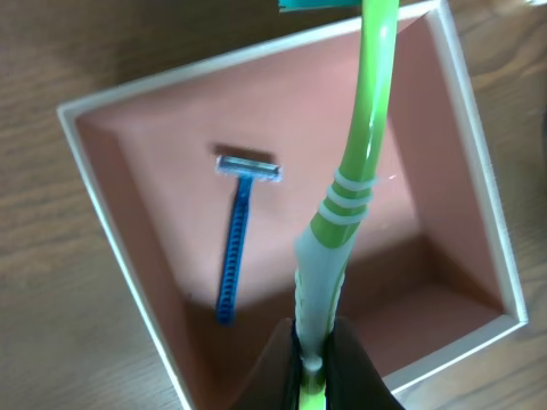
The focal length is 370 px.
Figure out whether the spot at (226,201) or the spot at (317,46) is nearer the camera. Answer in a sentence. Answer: Out of the spot at (317,46) and the spot at (226,201), closest to the camera is the spot at (317,46).
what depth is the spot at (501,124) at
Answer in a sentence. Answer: The spot at (501,124) has a depth from the camera of 29.4 centimeters.
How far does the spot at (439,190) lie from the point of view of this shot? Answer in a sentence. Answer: Along the camera's viewing axis, the spot at (439,190) is 24.4 centimeters out.
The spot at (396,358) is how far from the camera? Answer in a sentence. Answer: From the viewpoint of this photo, the spot at (396,358) is 22.2 centimeters away.
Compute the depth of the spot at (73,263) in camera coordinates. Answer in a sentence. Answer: The range from the camera to the spot at (73,263) is 25.3 centimeters.
